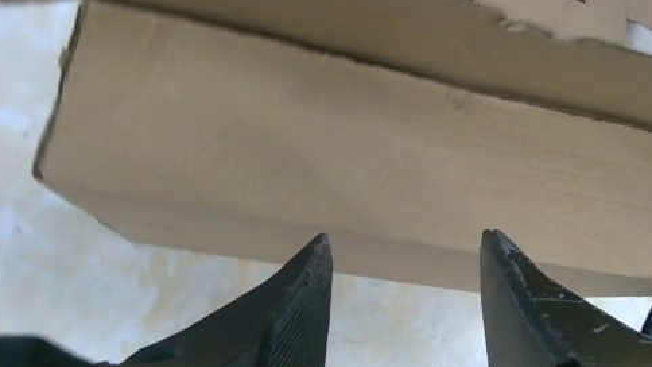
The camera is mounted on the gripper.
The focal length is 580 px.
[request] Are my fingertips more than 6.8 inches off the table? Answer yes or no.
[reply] yes
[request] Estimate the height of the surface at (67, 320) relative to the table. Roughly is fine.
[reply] approximately 0 inches
